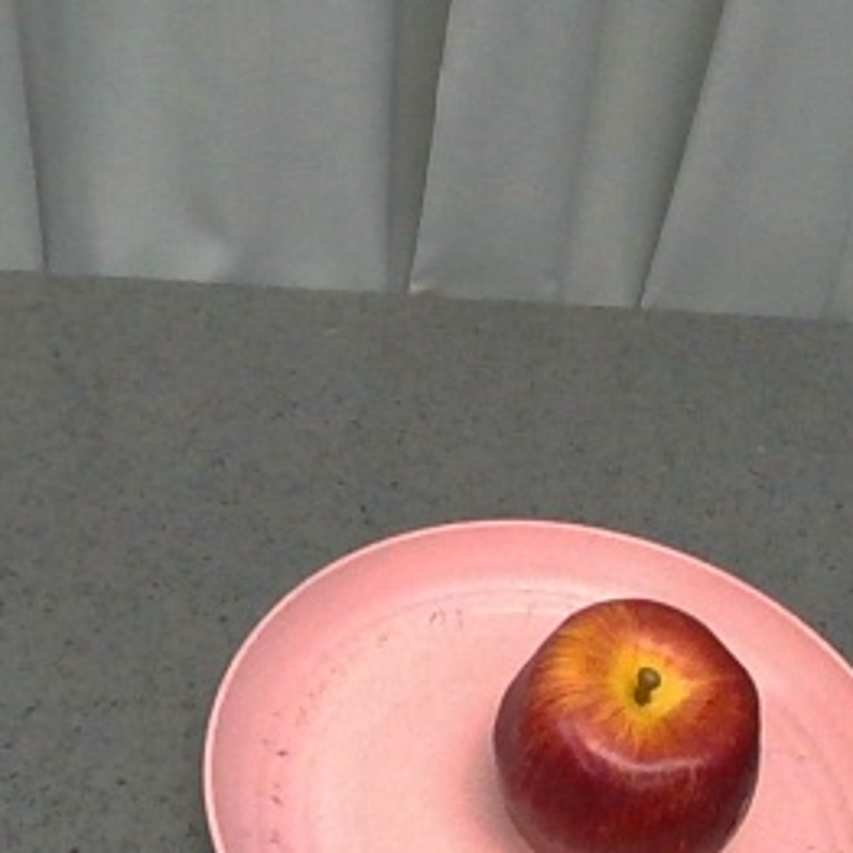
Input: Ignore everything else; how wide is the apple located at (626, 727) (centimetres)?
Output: Approximately 8.1 cm
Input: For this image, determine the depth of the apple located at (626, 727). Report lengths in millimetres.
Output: Approximately 366 mm
